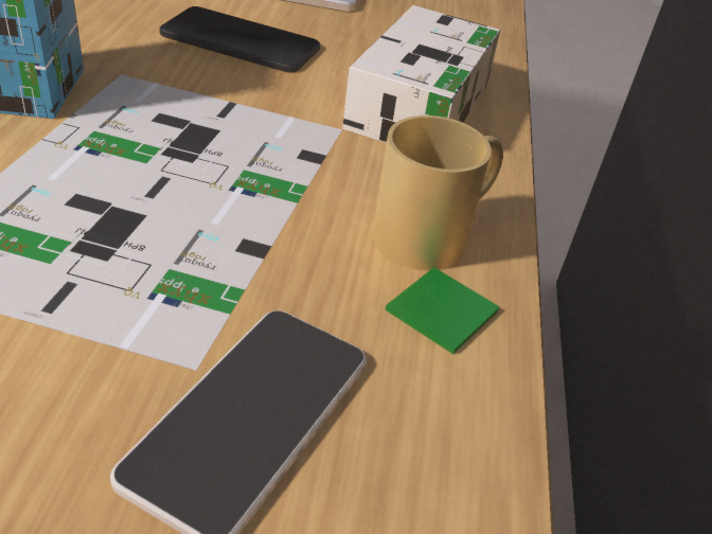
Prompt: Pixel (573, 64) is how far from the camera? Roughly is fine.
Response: Approximately 2474 mm

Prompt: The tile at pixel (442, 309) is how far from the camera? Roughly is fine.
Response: Approximately 493 mm

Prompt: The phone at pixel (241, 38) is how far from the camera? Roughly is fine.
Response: Approximately 755 mm

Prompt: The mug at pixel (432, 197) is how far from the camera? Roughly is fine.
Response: Approximately 487 mm

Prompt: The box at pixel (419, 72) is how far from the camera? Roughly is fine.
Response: Approximately 628 mm

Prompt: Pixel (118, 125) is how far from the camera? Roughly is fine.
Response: Approximately 625 mm

